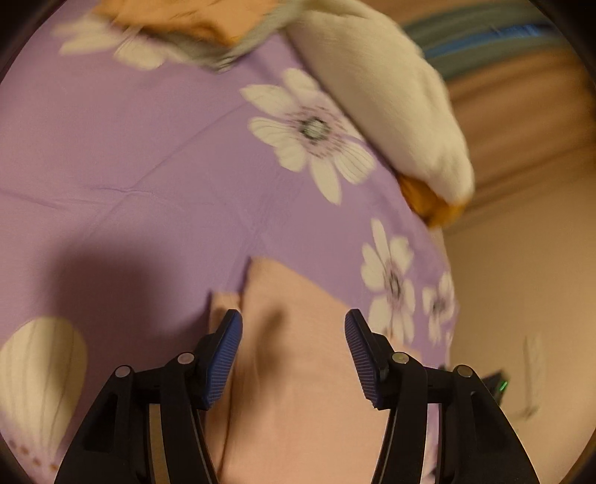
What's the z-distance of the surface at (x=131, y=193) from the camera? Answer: Roughly 9.3 cm.
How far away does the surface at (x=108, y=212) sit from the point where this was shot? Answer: 8.2 cm or so.
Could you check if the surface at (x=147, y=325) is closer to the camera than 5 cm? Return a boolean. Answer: false
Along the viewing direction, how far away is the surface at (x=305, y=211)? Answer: 20.0 cm.
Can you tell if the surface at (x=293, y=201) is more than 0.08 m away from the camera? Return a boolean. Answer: true
